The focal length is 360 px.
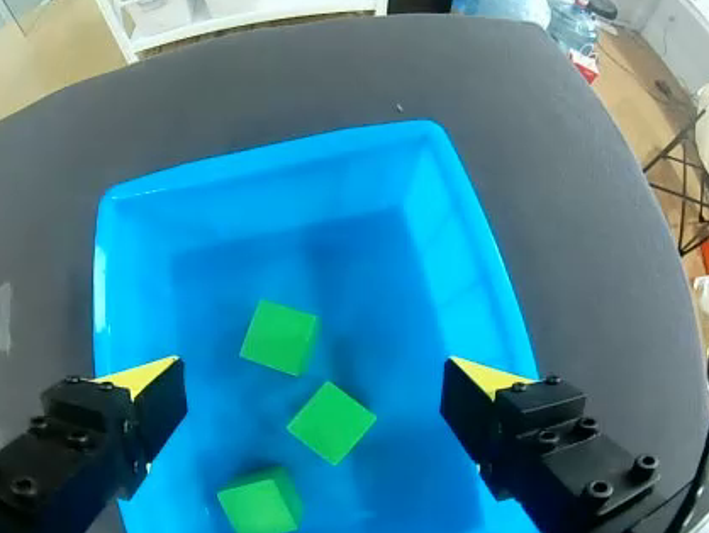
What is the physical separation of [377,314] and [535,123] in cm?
20.7

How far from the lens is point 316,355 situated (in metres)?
0.190

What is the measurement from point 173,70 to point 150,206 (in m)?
0.199

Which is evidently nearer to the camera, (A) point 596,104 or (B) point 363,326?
(B) point 363,326

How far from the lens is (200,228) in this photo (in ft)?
0.590

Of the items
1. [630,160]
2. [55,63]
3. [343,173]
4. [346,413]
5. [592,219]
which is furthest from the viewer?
[55,63]

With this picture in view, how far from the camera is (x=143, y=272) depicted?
0.168m

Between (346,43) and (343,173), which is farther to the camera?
(346,43)

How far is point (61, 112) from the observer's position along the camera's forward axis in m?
0.246

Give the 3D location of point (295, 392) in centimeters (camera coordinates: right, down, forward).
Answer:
(-3.0, 6.8, 18.3)

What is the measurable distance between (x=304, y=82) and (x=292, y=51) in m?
0.045

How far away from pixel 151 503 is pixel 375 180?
0.635ft

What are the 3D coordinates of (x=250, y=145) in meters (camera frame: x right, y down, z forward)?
(-0.073, -0.085, 0.235)

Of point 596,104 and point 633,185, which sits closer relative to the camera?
point 633,185

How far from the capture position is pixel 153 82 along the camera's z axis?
257 millimetres

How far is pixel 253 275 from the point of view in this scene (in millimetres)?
200

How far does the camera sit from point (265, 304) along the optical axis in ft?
0.535

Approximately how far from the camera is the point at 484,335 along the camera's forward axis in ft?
0.500

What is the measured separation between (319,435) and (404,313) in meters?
0.083

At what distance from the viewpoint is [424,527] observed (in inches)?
6.23

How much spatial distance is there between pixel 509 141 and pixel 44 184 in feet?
1.283

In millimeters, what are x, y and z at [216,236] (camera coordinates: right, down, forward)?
(-78, -16, 192)

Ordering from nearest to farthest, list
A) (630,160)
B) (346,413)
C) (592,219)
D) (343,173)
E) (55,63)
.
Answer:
1. (346,413)
2. (343,173)
3. (592,219)
4. (630,160)
5. (55,63)
